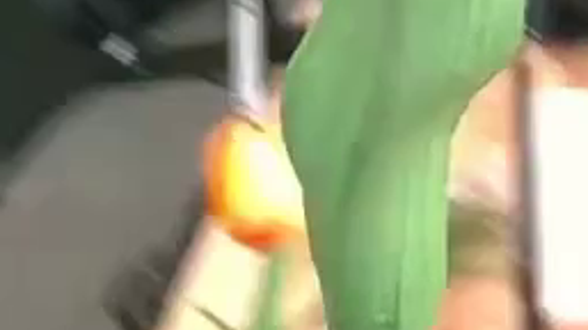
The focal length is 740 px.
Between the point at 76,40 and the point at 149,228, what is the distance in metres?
1.240

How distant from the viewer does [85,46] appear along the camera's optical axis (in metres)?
1.022

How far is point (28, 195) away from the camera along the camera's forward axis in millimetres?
2524

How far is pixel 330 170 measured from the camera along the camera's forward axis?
90 mm

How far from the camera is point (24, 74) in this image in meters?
2.782

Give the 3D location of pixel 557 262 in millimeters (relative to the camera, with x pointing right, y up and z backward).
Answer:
(143, -53, -400)

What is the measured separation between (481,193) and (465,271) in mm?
73

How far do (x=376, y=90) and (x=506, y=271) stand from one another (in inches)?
21.67

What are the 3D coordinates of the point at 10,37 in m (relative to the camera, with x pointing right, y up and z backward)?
(-1.003, 0.441, -2.710)

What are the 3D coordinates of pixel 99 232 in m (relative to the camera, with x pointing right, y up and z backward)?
(-0.587, -0.207, -2.245)

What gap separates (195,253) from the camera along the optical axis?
719 millimetres

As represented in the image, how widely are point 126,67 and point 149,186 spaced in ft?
4.496

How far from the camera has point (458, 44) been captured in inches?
3.27

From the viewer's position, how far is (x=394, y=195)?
0.286 ft

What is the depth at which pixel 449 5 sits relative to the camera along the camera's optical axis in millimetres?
82

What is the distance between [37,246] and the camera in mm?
2276

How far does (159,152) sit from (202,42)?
1.505m
